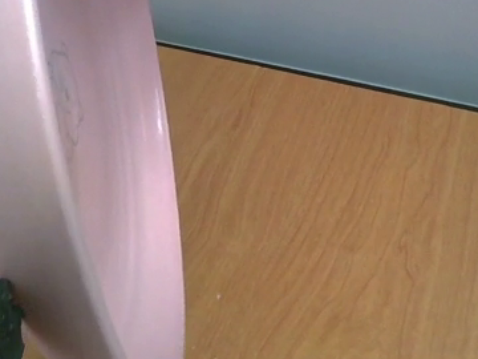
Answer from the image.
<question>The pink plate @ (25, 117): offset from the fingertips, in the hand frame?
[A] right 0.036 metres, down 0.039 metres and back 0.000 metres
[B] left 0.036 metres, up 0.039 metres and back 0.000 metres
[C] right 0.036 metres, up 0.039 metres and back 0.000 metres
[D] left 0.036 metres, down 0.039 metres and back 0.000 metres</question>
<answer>[B]</answer>
